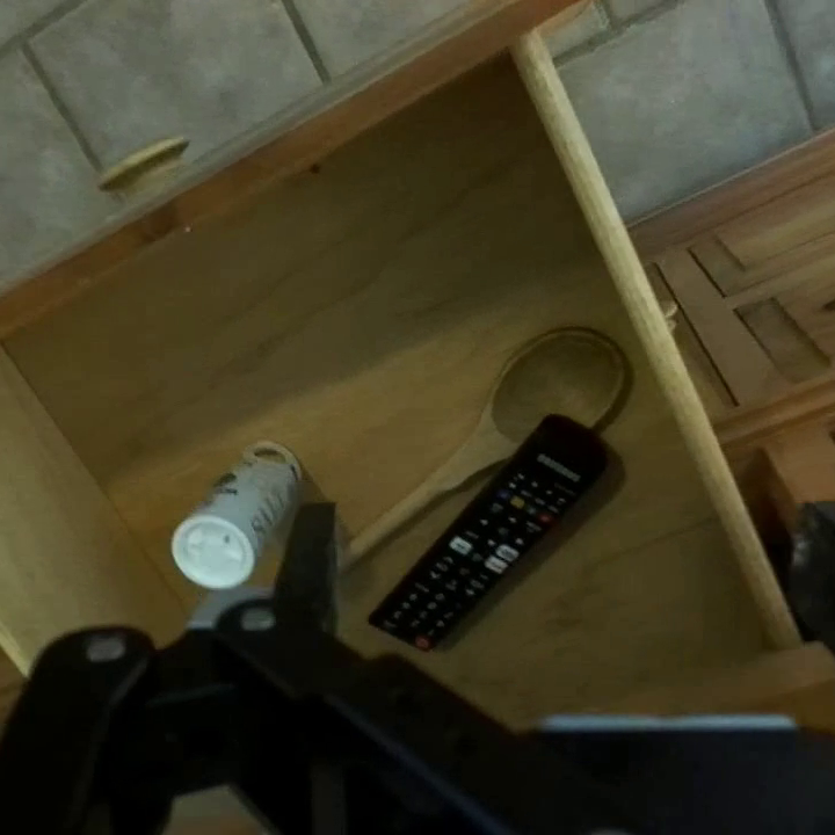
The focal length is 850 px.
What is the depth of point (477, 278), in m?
0.43
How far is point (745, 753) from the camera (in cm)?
9.2
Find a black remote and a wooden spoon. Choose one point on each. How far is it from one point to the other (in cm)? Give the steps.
Black remote: at (547, 477), depth ≈ 44.5 cm
Wooden spoon: at (563, 378), depth ≈ 44.4 cm
Difference across the image ≈ 5.2 cm
Depth difference = 44.5 - 44.4 = 0.1 cm
Total distance = sqrt(difference across the image^2 + depth difference^2) = sqrt(5.2^2 + 0.1^2) = 5.2 cm
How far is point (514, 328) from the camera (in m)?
0.44
